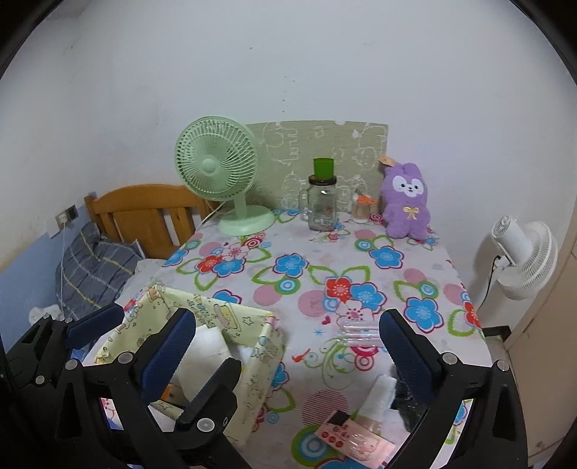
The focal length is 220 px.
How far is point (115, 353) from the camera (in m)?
0.202
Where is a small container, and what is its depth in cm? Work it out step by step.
Position in the image: (317, 201)
Opposite edges: (318, 158), (318, 231)
Span in the image = 231 - 158 = 73 px
True span ≈ 18.8 cm
Depth = focal length × true span / span in the image = 220 × 18.8 / 73 = 56.7 cm
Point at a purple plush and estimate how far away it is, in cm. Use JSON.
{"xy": [403, 189], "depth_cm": 51.2}
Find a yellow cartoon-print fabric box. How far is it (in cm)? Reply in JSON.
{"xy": [245, 326], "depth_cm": 26.3}
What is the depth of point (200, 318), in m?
0.286
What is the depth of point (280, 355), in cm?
27.2
